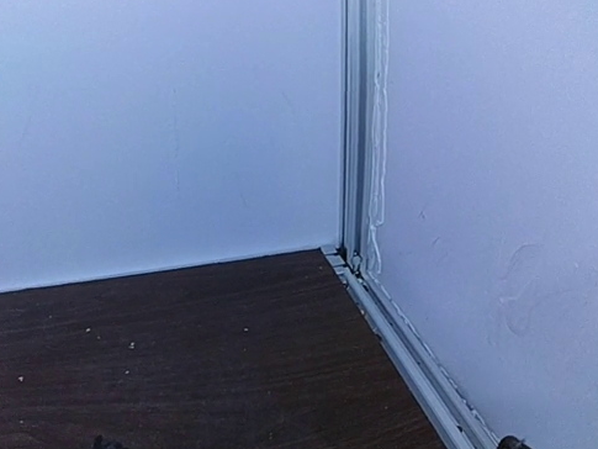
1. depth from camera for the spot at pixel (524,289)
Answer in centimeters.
26.2
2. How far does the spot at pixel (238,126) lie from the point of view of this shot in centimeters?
47.1
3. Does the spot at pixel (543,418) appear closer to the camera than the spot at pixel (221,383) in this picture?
Yes.
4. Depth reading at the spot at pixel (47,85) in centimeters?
39.2
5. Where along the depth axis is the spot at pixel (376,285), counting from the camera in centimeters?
48.7
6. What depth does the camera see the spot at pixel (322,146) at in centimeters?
50.6
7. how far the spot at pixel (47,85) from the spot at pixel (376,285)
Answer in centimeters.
44.7
